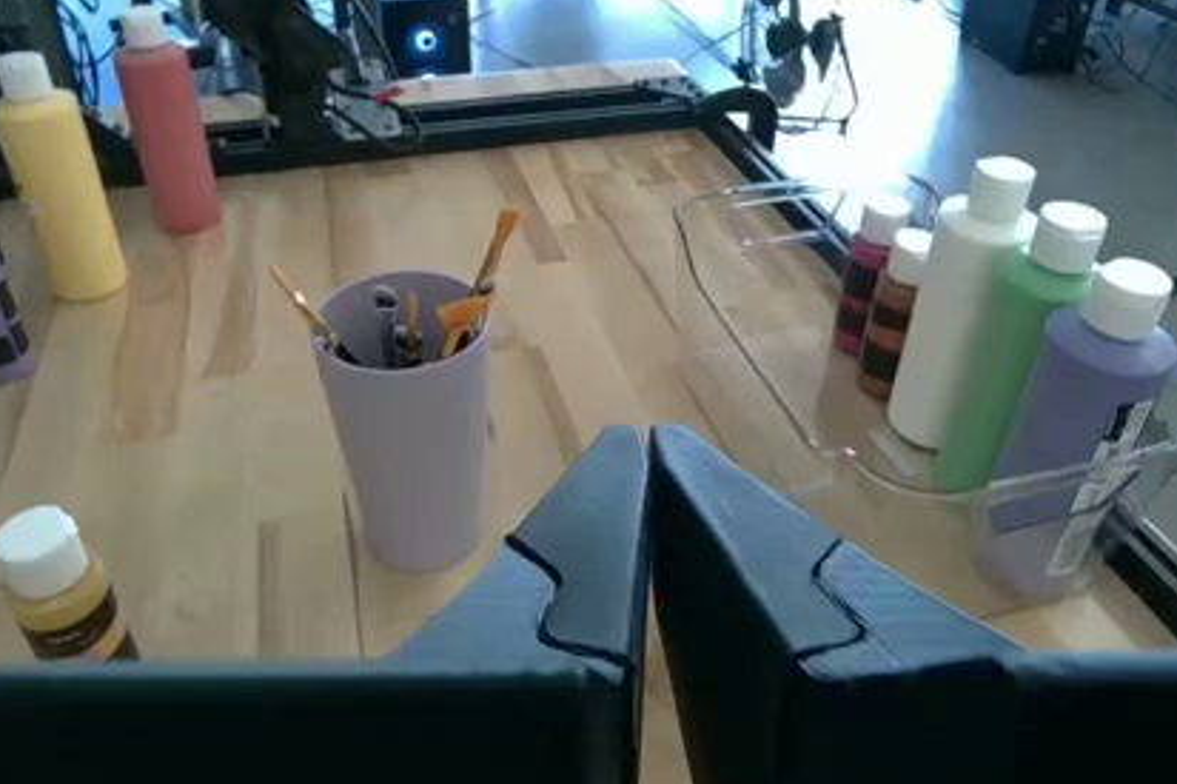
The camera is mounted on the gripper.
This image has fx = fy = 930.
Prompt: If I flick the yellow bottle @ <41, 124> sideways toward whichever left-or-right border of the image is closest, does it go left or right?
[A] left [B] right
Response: [A]

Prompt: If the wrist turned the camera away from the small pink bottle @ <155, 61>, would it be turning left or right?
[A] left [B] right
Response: [B]

